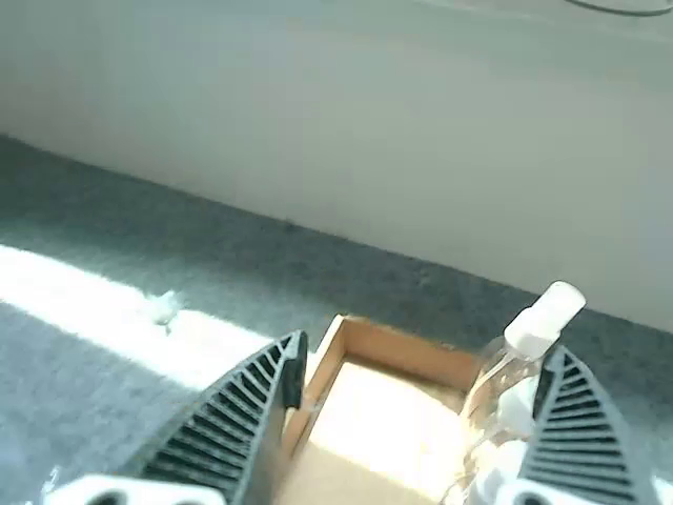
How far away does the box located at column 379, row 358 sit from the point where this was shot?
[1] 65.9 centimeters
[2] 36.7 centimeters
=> [2]
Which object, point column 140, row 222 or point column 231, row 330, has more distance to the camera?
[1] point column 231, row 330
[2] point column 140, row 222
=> [2]
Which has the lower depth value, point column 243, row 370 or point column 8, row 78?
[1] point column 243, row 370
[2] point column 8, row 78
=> [1]
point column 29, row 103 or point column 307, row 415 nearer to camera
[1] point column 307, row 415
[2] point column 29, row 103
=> [1]
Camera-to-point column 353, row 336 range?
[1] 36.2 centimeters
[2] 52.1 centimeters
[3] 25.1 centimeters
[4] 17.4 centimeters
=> [1]
